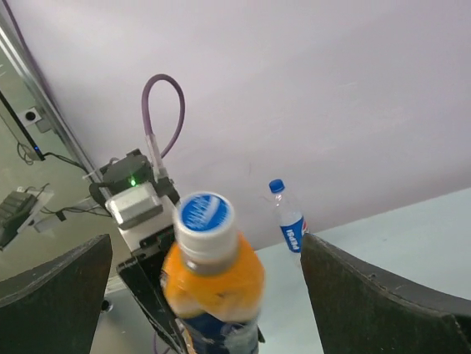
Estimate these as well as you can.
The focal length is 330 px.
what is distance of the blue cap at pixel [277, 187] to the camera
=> 69.2 cm.
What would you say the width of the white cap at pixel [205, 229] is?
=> That'd be about 2.9 cm.
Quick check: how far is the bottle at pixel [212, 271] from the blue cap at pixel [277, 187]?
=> Estimated: 53.6 cm.
